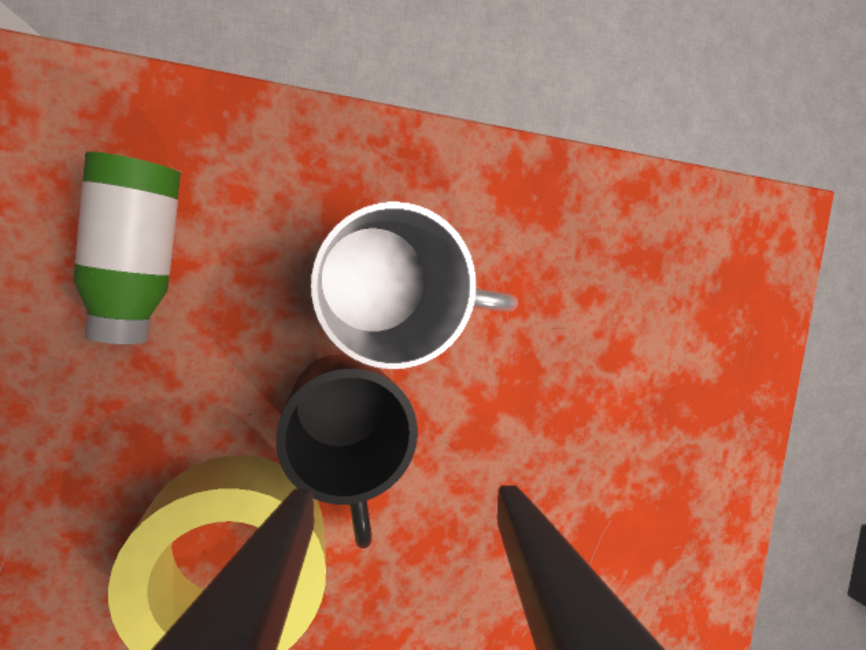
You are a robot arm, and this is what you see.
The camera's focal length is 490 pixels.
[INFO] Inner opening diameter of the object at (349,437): 6.6 cm
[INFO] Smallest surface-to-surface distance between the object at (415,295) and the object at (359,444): 0.7 cm
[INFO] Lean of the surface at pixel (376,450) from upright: 4 degrees
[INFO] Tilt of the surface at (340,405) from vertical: 90 degrees
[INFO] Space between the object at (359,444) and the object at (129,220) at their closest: 8.3 cm
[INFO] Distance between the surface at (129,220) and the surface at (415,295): 16.7 cm
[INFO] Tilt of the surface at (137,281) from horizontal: 35 degrees
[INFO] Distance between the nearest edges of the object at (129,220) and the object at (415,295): 7.9 cm
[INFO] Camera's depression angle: 74 degrees
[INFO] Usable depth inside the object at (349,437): 6.4 cm
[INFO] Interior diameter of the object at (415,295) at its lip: 7.5 cm
